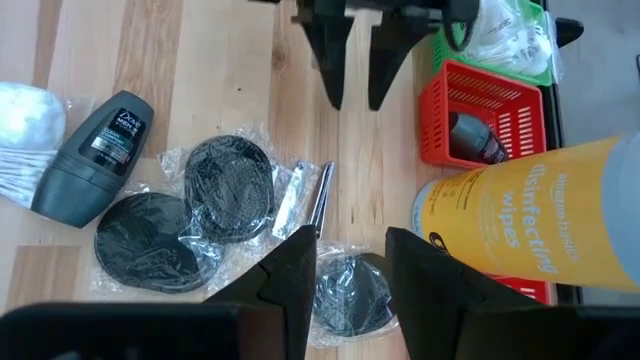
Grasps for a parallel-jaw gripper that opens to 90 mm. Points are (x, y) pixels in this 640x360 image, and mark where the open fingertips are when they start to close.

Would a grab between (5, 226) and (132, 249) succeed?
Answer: No

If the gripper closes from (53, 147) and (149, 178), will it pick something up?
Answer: Yes

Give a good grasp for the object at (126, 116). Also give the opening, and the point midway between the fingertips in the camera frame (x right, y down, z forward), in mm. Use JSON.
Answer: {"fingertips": [[62, 139], [149, 176]], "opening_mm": 65, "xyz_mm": [-166, -19, 250]}

